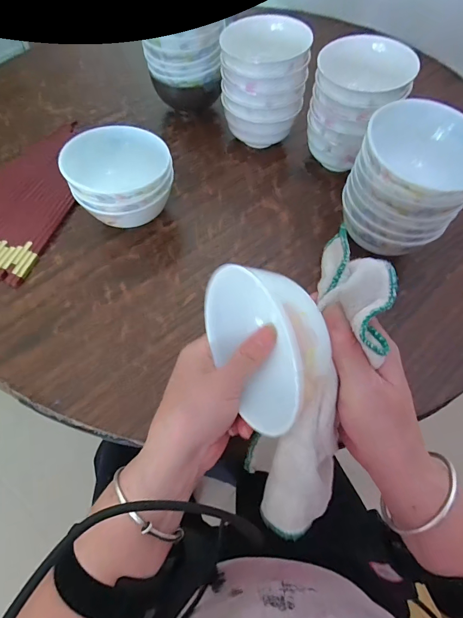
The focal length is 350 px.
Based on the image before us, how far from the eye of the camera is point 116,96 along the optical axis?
1.829ft

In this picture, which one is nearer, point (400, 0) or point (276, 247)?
point (276, 247)

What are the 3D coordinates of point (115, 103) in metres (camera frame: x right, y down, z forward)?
(-0.183, -0.323, 0.549)

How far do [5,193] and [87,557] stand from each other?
0.414 metres

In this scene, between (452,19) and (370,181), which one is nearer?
(370,181)

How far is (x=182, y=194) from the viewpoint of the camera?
0.444 m

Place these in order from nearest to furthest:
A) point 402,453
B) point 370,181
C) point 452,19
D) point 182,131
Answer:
point 402,453, point 370,181, point 182,131, point 452,19

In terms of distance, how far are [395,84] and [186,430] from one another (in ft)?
1.372

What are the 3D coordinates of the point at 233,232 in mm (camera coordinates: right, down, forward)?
(2, -91, 419)

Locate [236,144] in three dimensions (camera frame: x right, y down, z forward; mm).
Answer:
(7, -236, 498)

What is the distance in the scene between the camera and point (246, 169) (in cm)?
47.1

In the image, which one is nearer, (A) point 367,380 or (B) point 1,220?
(A) point 367,380

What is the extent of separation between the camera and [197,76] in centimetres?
46.4

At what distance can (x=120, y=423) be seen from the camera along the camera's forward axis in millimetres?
311

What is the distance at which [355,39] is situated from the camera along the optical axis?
387mm

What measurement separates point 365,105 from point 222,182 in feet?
0.604

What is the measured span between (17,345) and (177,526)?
0.227 meters

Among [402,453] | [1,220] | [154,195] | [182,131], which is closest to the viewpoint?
[402,453]

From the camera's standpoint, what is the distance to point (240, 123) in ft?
1.473

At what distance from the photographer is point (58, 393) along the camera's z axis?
0.321 m

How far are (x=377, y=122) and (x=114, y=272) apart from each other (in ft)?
0.995

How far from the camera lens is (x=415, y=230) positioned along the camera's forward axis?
332 millimetres

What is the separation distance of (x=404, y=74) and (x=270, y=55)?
0.147 metres
